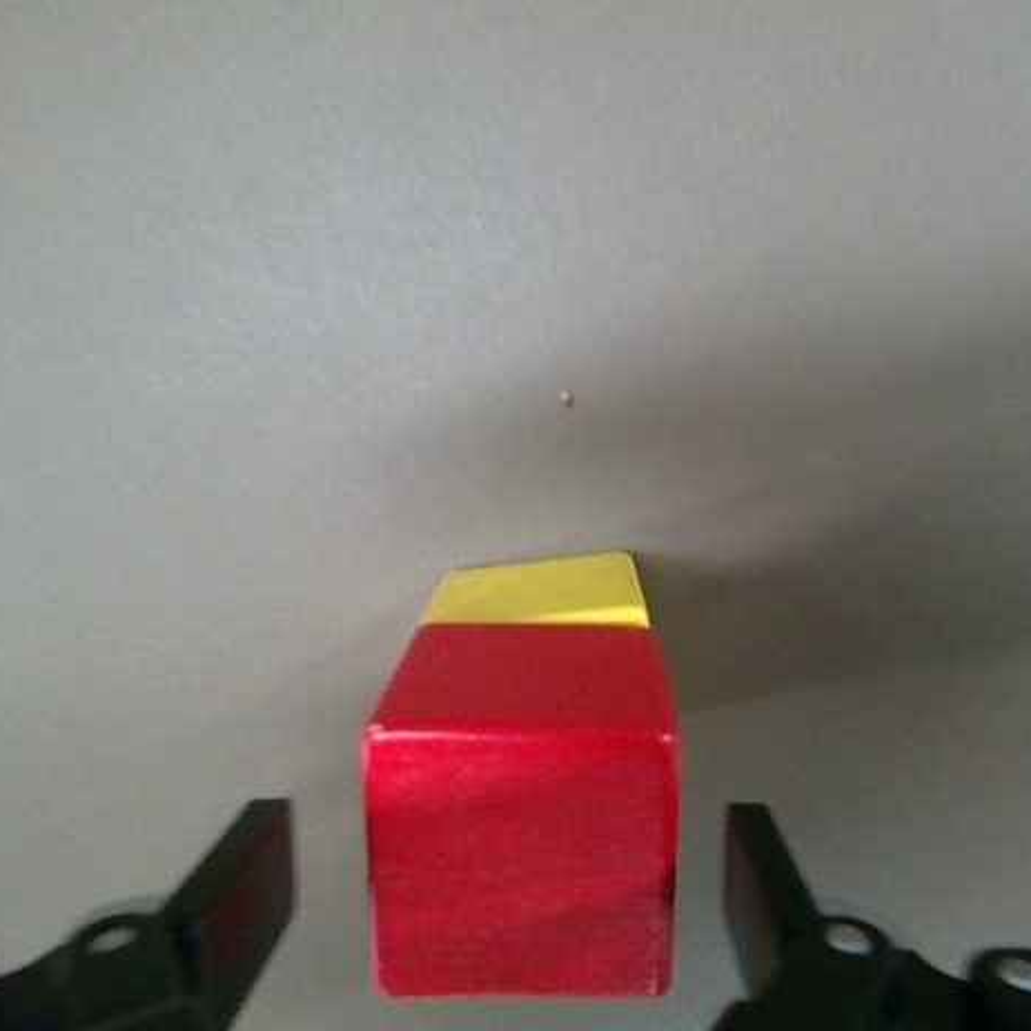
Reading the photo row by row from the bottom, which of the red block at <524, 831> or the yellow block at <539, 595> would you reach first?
The red block
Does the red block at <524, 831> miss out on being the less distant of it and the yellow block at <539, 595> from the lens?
No
